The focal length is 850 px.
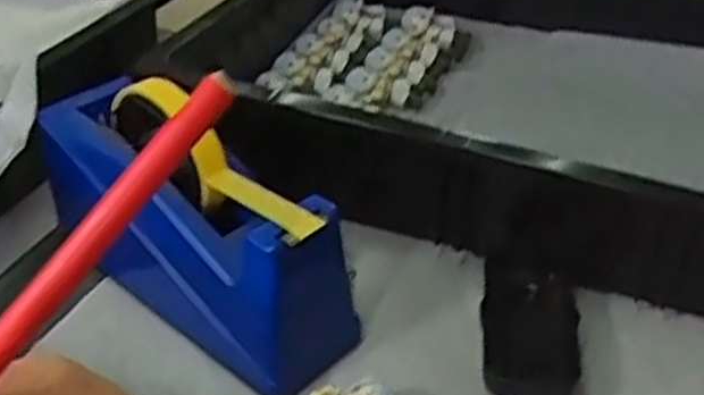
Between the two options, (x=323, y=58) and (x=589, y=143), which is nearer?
(x=323, y=58)

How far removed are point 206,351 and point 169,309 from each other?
3.4 centimetres

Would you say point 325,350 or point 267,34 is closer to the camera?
point 325,350

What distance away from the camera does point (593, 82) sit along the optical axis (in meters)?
0.77

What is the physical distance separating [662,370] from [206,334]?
0.26 metres

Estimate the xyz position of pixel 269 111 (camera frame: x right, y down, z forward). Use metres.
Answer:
(-0.051, -0.053, 0.532)

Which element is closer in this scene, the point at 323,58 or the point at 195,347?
the point at 195,347

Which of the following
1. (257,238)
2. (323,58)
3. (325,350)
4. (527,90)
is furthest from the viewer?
(527,90)

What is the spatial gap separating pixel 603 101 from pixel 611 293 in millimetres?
319

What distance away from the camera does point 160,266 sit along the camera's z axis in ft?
1.56

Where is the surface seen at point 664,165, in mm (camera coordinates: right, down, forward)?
(307, -32, 823)

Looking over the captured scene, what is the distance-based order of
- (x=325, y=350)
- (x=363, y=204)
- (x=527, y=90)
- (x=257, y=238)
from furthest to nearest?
1. (x=527, y=90)
2. (x=363, y=204)
3. (x=325, y=350)
4. (x=257, y=238)

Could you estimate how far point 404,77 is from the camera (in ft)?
2.31

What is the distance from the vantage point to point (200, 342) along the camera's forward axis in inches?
18.75

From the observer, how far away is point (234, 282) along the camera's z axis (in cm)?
43.5

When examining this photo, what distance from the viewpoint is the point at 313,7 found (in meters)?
0.79

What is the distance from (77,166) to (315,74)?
26.4 centimetres

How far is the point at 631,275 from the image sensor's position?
50.2 cm

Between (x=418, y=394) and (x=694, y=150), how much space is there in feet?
1.42

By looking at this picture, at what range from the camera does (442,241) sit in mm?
546

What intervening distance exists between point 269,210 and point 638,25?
408mm

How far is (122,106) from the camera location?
48.3 cm

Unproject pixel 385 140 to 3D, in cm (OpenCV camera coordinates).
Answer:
(2.0, -3.4, 50.2)
